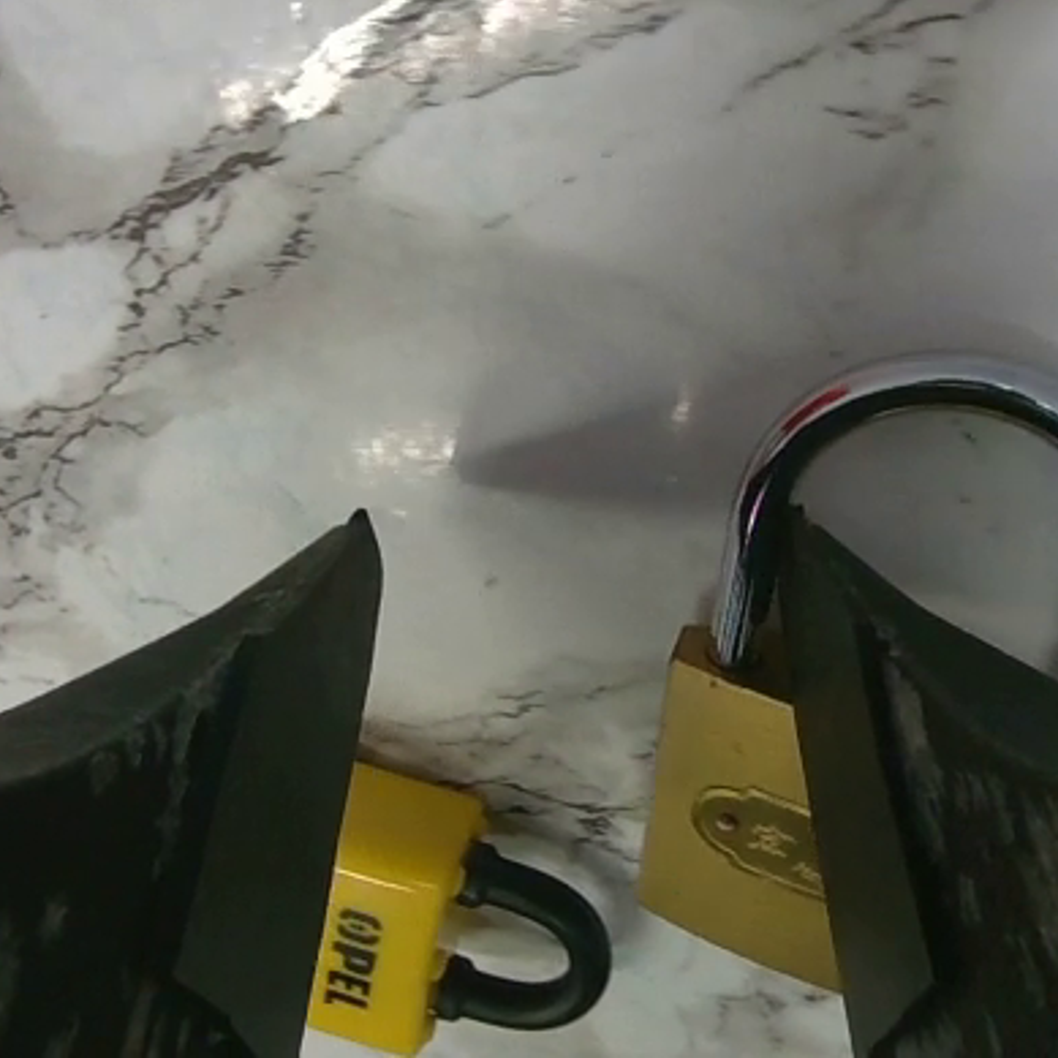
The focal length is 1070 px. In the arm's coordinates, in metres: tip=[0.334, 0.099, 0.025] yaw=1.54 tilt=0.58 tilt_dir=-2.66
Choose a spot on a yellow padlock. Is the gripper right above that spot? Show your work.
Yellow padlock: at (384, 950)
Going straight down, the gripper lands at: (601, 517)
Error right in the picture ≈ -0.030 m
Error up in the picture ≈ -0.072 m
Picture right, in the arm's axes = (cos(yaw), sin(yaw)) = (cos(1.54), sin(1.54)) = (0.031, 1.000)
Picture up, in the arm's axes = (-sin(yaw), cos(yaw)) = (-1.000, 0.031)
Move = error right × picture right + error up × picture up = -0.030 × (0.031, 1.000) + (-0.072) × (-1.000, 0.031) = (0.071, -0.032) m
Target = tip + move = (0.334, 0.099) + (0.071, -0.032) = (0.405, 0.067) m
Distance to move = √(0.071² + (-0.032)²) = 0.078 m
Lined up (within 0.02 m)? 0.078 ≥ 0.02, so no
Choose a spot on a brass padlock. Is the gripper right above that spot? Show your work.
Brass padlock: at (738, 820)
Going straight down, the gripper lands at: (601, 517)
Error right in the picture ≈ 0.025 m
Error up in the picture ≈ -0.039 m
Picture right, in the arm's axes = (cos(yaw), sin(yaw)) = (cos(1.54), sin(1.54)) = (0.031, 1.000)
Picture up, in the arm's axes = (-sin(yaw), cos(yaw)) = (-1.000, 0.031)
Move = error right × picture right + error up × picture up = 0.025 × (0.031, 1.000) + (-0.039) × (-1.000, 0.031) = (0.040, 0.024) m
Target = tip + move = (0.334, 0.099) + (0.040, 0.024) = (0.374, 0.123) m
Distance to move = √(0.040² + 0.024²) = 0.047 m
Lined up (within 0.02 m)? 0.047 ≥ 0.02, so no
